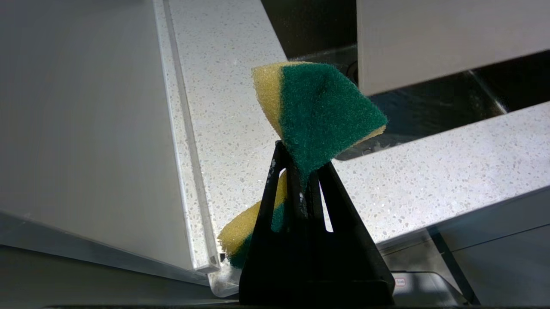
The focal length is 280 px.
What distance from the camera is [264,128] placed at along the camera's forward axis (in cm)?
35.9

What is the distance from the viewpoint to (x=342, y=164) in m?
0.33
